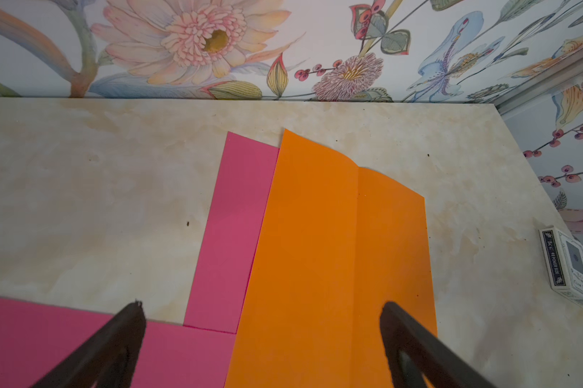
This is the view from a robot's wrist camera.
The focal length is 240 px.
1. From this photo, how wide is the pink sheet located at column 248, row 160? Answer in a sentence.
My estimate is 46 millimetres.
2. How far is the orange sheet located at column 342, row 257 from me, looking through this camera? Tell me briefly.
240 millimetres.
3. How long would a straight line from the pink sheet located at column 248, row 160 to the orange sheet located at column 342, row 257 be? Answer in a sentence.
It comes to 130 millimetres.
4. what depth is the pink sheet located at column 248, row 160 at
Tell me briefly.
Roughly 243 millimetres.
